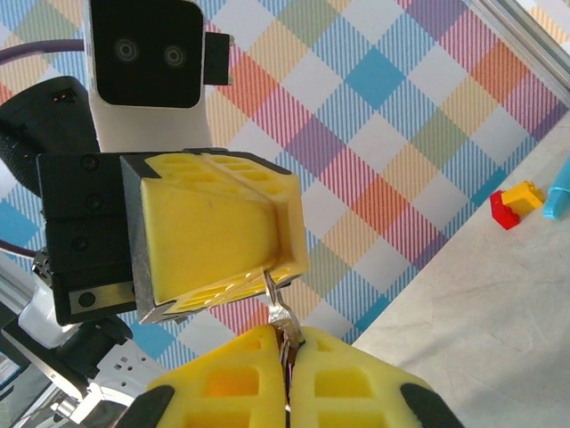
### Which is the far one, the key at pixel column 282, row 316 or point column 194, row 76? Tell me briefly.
It's point column 194, row 76.

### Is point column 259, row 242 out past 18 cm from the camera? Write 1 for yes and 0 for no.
0

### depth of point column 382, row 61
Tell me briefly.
I'd estimate 67.2 cm.

